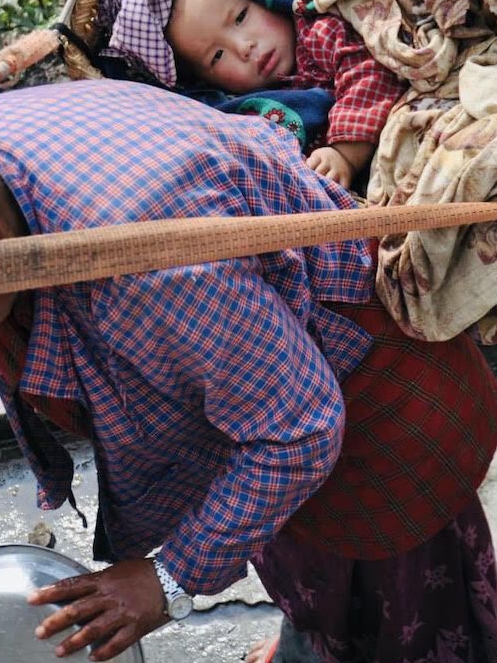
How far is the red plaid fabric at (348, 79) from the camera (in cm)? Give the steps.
Endpoints: (332, 14), (332, 145)
Real size: about 24.2 cm
Size in pixels = 145 - 14 = 131 px
Focal length: about 1190 px
Distance = focal length * real size / size in pixels = 1190 * 24.2 / 131 = 219.8 cm
